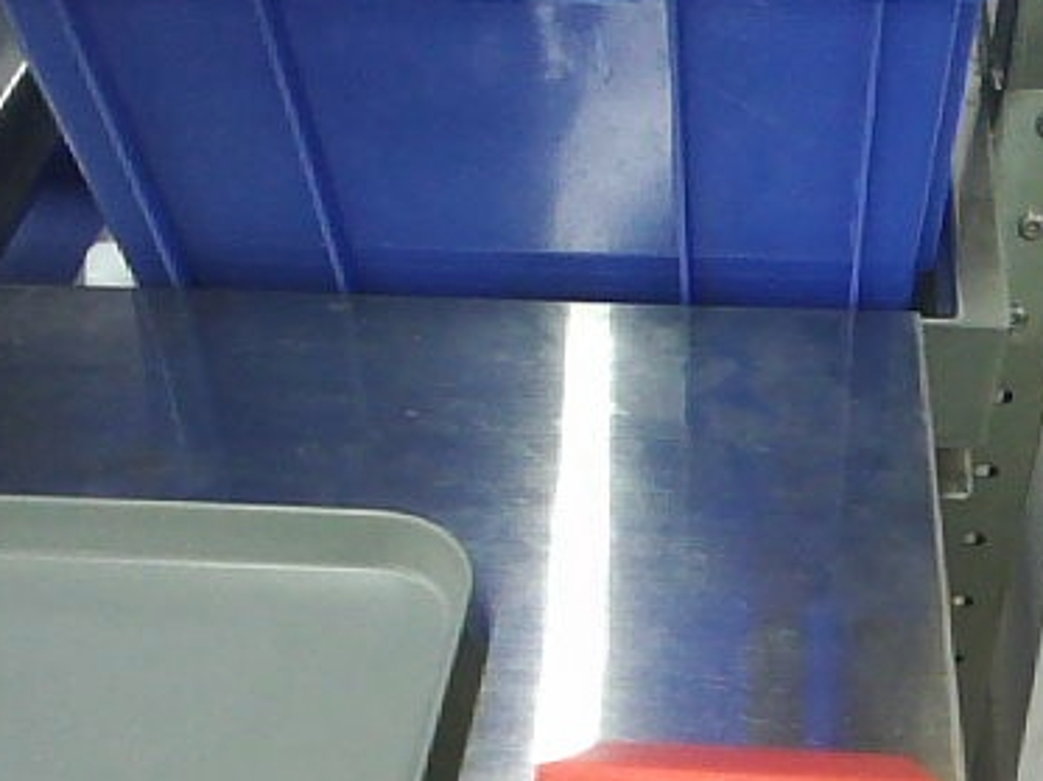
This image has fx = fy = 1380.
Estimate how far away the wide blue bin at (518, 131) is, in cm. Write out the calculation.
Physical size ≈ 32.1 cm
Endpoints: (65, 131), (954, 131)
Size in the image = 954 - 65 = 889 px
Depth = focal length × physical size / size in the image = 1380 × 32.1 / 889 = 49.8 cm
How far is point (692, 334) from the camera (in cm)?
52.8
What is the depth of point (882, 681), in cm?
39.6
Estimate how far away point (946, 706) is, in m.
0.39
